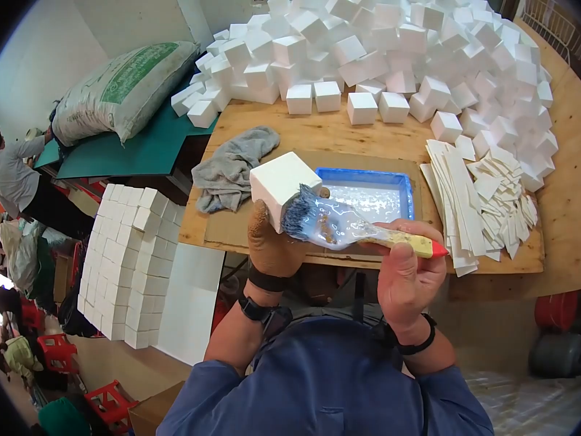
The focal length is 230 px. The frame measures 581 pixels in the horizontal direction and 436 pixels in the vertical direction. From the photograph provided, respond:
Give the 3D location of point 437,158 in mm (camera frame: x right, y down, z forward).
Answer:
(349, -144, 439)

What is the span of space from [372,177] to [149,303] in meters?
0.797

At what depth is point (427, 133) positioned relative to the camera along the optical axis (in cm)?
52.7

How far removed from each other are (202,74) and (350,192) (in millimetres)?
672

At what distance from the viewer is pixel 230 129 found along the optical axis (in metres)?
0.612

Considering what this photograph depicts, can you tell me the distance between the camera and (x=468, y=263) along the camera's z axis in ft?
1.189

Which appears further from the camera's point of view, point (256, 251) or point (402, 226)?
point (256, 251)

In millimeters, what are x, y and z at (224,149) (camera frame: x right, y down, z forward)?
(-160, -166, 509)

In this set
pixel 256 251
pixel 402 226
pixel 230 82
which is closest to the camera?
pixel 402 226

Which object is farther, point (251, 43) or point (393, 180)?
point (251, 43)

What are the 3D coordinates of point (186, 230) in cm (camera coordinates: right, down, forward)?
(-26.4, 3.1, 52.5)

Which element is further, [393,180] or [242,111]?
[242,111]

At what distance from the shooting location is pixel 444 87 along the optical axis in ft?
1.384

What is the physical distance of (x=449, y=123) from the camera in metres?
0.457

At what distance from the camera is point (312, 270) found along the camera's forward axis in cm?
119.6

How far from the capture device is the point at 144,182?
91.2 cm

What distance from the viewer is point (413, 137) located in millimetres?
526

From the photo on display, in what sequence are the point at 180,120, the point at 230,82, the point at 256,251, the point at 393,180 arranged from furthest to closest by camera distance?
the point at 180,120, the point at 230,82, the point at 393,180, the point at 256,251

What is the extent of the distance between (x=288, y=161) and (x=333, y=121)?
14.31 inches

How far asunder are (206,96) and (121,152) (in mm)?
404

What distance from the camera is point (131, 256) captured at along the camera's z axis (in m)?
0.626

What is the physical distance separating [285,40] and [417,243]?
56.3 cm

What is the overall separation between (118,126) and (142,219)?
0.324 meters
